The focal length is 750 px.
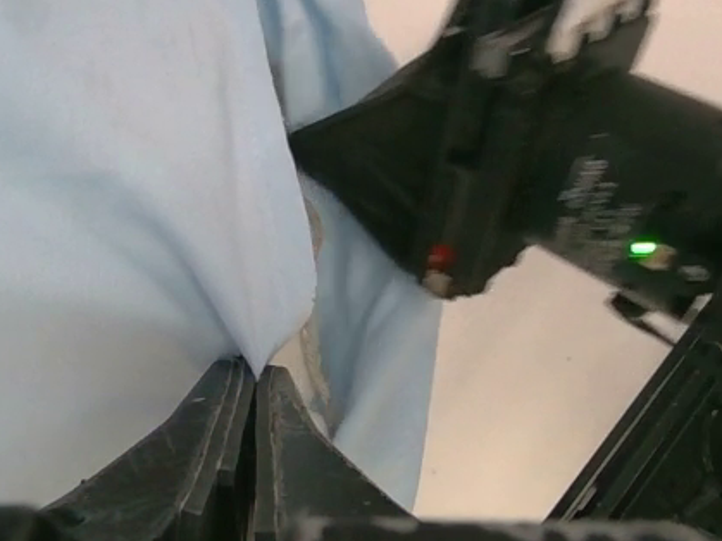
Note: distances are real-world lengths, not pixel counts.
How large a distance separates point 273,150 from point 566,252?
90 mm

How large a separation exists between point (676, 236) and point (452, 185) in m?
0.060

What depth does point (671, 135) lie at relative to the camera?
0.196 metres

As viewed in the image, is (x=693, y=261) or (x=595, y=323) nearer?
(x=693, y=261)

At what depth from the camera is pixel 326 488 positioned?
3.27 inches

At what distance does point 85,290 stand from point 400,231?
4.34 inches

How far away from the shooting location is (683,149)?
7.66 inches

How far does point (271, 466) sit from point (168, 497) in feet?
0.048

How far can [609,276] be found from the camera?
21.5 centimetres

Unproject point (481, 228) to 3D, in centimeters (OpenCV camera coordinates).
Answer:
(3.4, -1.2, 22.3)

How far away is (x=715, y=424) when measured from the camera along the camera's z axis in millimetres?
475

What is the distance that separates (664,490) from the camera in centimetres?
46.1

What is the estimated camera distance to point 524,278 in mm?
452

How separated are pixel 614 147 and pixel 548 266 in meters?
0.265

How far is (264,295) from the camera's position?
16.5cm

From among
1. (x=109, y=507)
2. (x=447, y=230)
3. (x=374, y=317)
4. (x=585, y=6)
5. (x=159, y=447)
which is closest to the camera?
(x=109, y=507)

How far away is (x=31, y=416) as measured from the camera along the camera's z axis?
262 mm

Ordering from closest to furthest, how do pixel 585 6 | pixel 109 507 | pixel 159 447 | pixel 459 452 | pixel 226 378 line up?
pixel 109 507 → pixel 159 447 → pixel 226 378 → pixel 585 6 → pixel 459 452

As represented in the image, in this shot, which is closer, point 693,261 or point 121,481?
point 121,481

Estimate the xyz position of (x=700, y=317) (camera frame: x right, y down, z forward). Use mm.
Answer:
(87, 12, 202)

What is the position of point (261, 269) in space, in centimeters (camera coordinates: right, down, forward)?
(-2.3, 0.0, 16.9)

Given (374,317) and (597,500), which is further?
(597,500)

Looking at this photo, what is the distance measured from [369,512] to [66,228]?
19.7 centimetres
